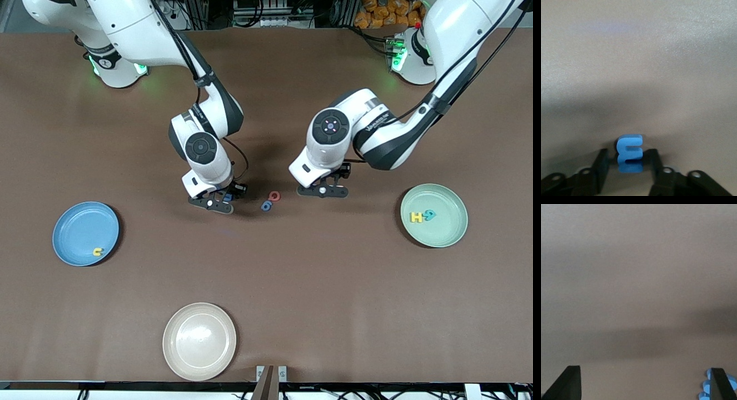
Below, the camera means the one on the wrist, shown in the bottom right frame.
The 3D distance between the table near <644, 390> and the spot at <563, 204> comes to 20.0 centimeters.
The spot at <595, 291> appears at a camera distance of 25.3 centimeters.
The distance from the camera to the table near <644, 390> comes out to 28.4 centimeters.
Of the two, the spot at <653, 252> and the spot at <620, 350>, the farther is the spot at <620, 350>.
